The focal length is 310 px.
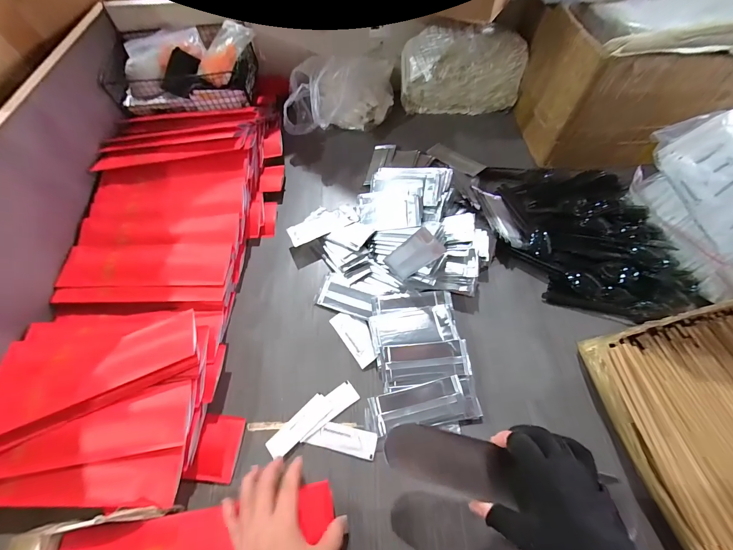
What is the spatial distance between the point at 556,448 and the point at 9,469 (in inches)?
24.04

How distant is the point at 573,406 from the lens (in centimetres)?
42.2

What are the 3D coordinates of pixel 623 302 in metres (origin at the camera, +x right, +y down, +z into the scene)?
(0.397, 0.042, 0.480)

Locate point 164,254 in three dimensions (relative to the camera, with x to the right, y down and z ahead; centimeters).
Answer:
(-33.1, -3.3, 50.8)

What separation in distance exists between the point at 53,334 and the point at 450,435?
57.1 centimetres

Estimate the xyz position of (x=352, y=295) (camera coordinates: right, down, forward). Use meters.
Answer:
(-0.022, 0.033, 0.494)

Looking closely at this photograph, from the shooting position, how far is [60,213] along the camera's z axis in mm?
510

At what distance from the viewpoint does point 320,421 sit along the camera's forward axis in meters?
0.41

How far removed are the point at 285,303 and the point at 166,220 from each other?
0.25 m

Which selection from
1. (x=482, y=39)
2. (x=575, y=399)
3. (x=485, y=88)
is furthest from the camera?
(x=485, y=88)

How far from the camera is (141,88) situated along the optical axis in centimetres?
62.7

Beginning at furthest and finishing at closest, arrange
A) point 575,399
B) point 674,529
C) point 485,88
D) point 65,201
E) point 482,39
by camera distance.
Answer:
point 485,88, point 482,39, point 65,201, point 575,399, point 674,529

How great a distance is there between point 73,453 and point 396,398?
0.39 metres

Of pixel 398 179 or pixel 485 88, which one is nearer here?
pixel 398 179

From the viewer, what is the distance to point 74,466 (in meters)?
0.36

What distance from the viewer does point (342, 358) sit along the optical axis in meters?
0.46

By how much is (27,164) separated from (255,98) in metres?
0.41

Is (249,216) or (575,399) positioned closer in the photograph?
(575,399)

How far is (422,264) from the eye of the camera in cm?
45.8

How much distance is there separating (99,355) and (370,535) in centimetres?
41.9

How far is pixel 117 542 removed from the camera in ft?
1.08

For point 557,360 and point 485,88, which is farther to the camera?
point 485,88

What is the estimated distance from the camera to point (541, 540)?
0.27 m
